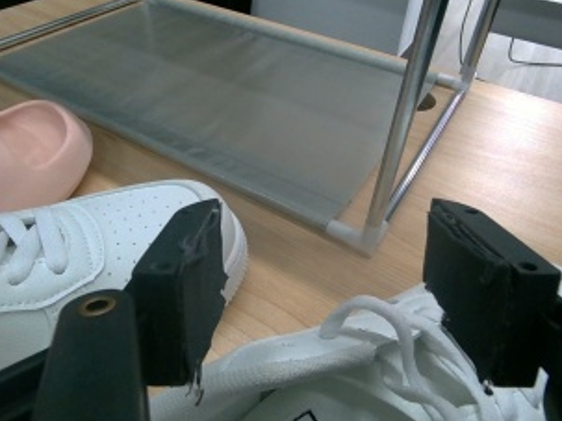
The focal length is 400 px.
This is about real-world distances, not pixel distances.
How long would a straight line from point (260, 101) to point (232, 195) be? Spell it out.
one hundred thirty-three millimetres
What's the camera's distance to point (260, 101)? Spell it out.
three hundred ninety-four millimetres
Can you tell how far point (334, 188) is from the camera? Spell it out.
three hundred eight millimetres
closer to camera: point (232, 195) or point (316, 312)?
point (316, 312)
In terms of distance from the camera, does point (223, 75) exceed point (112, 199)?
yes
